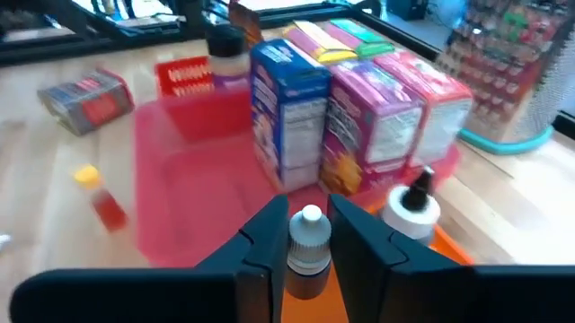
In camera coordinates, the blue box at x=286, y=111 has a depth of 22.0 centimeters.
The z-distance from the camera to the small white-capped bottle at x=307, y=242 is 9.0 centimeters.
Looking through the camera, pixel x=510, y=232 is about 26.0 centimeters away.
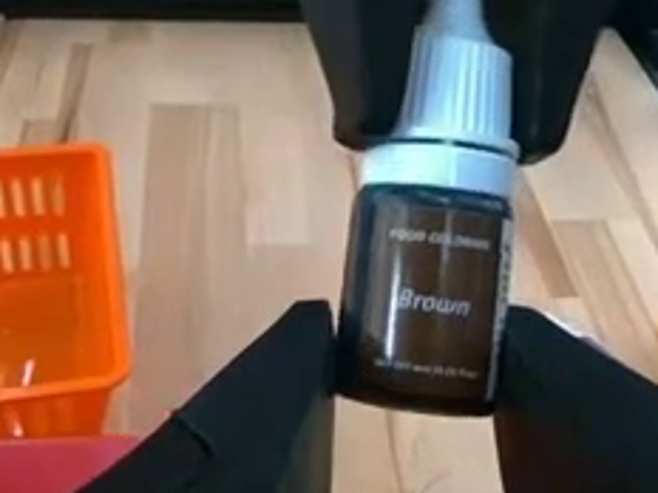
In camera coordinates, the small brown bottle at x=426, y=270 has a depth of 9.5 centimeters.
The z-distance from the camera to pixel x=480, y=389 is 9.7 centimeters.
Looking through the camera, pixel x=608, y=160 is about 44.9 centimeters away.
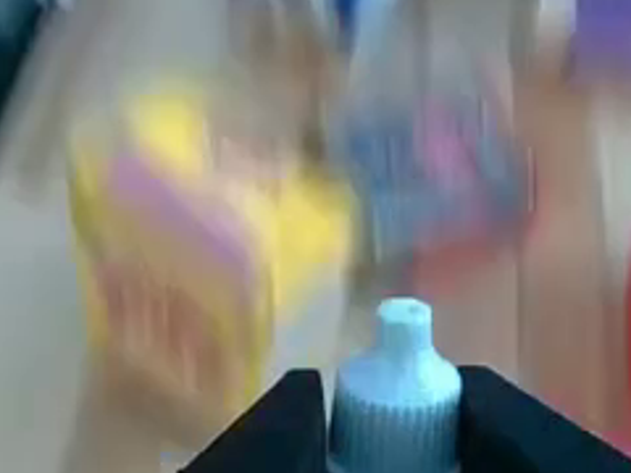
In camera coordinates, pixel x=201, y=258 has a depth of 21.6 centimeters.
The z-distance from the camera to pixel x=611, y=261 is 38.5 centimeters.
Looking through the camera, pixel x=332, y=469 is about 9.6 centimeters away.
